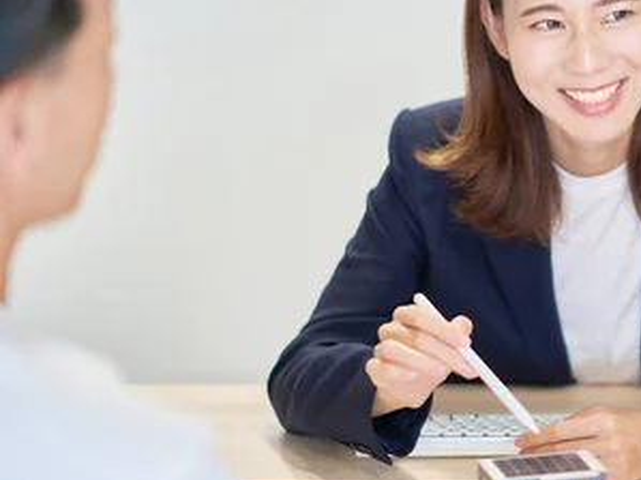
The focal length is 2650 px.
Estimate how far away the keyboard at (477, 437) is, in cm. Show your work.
Edge pixels: (427, 418), (563, 417)
Actual span ~ 12.0 cm
Apparent span = sqrt((563 - 427)**2 + (418 - 417)**2) = 136 px
Distance = focal length * actual span / apparent span = 2650 * 12.0 / 136 = 233.8 cm
